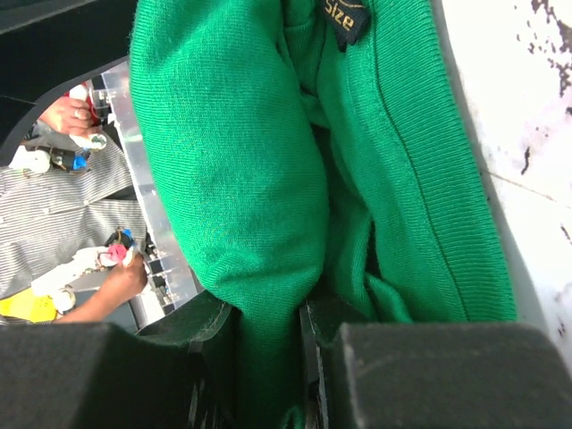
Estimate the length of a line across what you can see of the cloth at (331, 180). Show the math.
Physical size: about 7.8 cm
Edges: (173, 227), (468, 141)
Size in pixels = sqrt((468 - 173)^2 + (227 - 141)^2) = 307 px
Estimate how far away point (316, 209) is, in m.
0.103
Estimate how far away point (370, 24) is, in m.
0.089
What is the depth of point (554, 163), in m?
0.060
